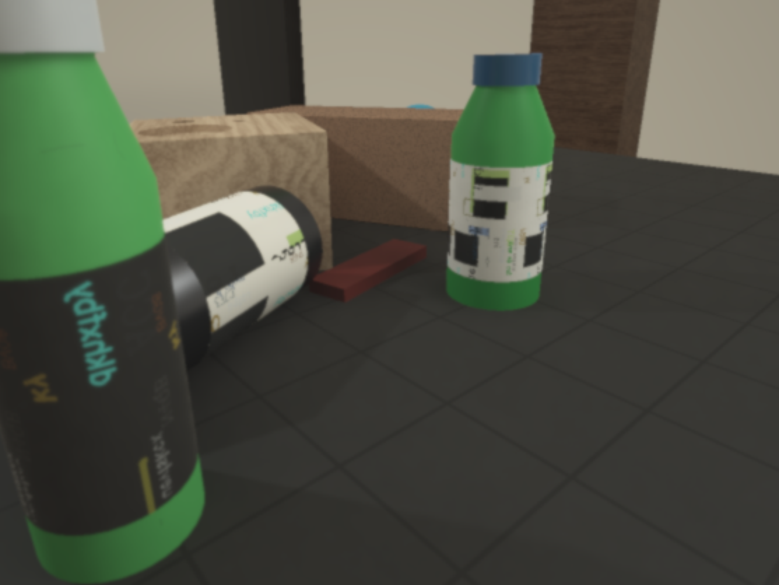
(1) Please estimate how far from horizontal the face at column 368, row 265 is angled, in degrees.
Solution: Approx. 0°
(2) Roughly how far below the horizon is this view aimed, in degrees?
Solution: Approx. 24°
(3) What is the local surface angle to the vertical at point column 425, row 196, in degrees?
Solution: Approx. 0°
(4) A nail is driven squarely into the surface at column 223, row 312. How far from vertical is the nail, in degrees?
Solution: Approx. 87°
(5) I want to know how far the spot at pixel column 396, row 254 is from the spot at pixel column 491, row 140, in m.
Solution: Approx. 0.102 m
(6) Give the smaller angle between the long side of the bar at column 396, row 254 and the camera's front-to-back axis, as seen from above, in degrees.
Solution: Approx. 35°
